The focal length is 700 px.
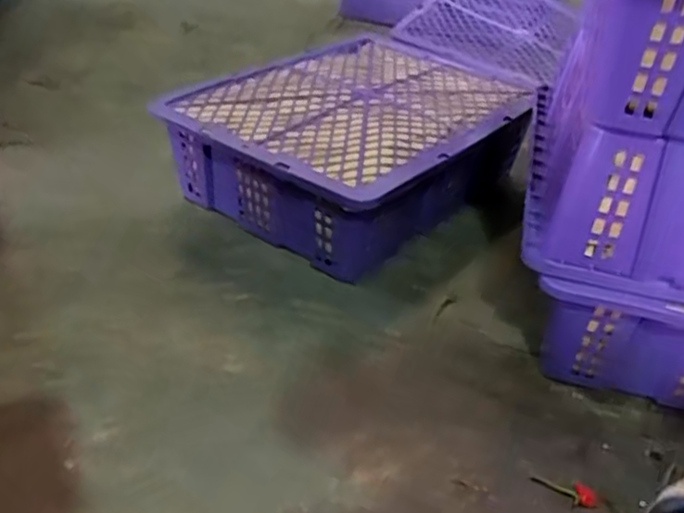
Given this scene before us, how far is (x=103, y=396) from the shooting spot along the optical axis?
61.6 cm

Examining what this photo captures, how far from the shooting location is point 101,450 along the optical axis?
1.866 feet

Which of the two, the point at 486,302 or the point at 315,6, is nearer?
the point at 486,302

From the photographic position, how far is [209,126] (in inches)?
31.67

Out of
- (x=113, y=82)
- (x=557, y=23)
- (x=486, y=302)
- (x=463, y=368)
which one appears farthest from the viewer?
(x=557, y=23)

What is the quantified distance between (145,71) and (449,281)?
76.6cm

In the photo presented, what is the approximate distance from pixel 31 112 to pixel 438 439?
3.133ft

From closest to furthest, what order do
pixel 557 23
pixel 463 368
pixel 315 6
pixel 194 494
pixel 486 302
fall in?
pixel 194 494 → pixel 463 368 → pixel 486 302 → pixel 557 23 → pixel 315 6

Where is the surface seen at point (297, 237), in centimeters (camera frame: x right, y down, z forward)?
(-5.1, -2.2, 80.6)

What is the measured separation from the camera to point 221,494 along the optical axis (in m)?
0.549

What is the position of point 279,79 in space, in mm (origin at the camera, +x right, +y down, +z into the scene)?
(-83, -235, 932)

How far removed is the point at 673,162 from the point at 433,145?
0.993 feet

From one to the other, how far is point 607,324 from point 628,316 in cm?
2.2

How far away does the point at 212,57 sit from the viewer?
134.2 cm

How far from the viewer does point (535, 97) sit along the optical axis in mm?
948

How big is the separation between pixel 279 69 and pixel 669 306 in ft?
1.964

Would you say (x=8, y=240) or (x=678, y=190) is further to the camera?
(x=8, y=240)

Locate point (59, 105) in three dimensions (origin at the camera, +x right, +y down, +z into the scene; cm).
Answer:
(-49.1, -26.4, 122.6)

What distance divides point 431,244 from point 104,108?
699 mm

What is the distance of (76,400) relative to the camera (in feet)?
1.996

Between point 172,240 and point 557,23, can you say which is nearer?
point 172,240

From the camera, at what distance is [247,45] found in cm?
141.7

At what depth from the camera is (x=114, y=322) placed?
69.7 cm
